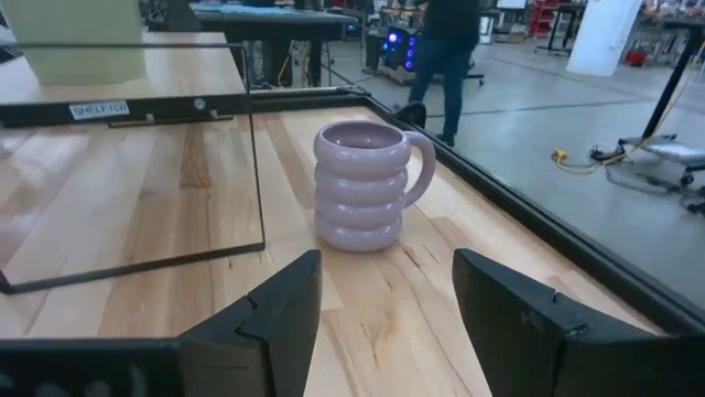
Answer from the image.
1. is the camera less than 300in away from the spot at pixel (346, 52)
Yes
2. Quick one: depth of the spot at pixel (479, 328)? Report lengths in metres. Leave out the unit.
0.087
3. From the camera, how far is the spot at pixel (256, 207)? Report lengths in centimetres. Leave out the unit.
40.2
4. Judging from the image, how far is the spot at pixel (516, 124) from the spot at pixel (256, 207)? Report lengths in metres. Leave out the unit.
3.517
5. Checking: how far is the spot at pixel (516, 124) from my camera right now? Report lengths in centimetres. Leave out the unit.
340.9
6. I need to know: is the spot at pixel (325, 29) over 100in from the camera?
No
